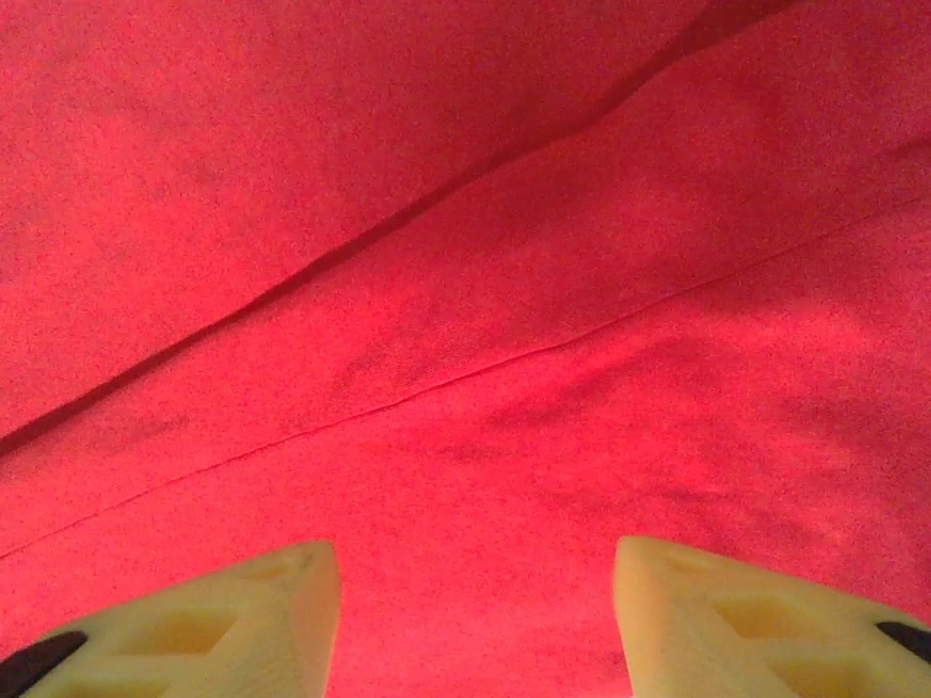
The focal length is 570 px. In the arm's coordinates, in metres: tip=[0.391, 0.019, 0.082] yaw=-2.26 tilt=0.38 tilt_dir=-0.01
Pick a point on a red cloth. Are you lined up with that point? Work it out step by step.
Red cloth: pixel (642, 311)
Spot straight below the gripper: (532, 444)
Offset right in the picture: about 0.028 m
Offset up in the picture: about 0.036 m
Picture right, in the arm's axes = (cos(yaw), sin(yaw)) = (cos(-2.26), sin(-2.26)) = (-0.636, -0.772)
Picture up, in the arm's axes = (-sin(yaw), cos(yaw)) = (0.772, -0.636)
Move = offset right * picture right + offset up * picture up = 0.028 * (-0.636, -0.772) + 0.036 * (0.772, -0.636) = (0.010, -0.045) m
Target = tip + move = (0.391, 0.019) + (0.010, -0.045) = (0.401, -0.026) m
Distance to move = sqrt(0.010^2 + (-0.045)^2) = 0.046 m
Lined up (within 0.02 m)? 0.046 >= 0.02, so no
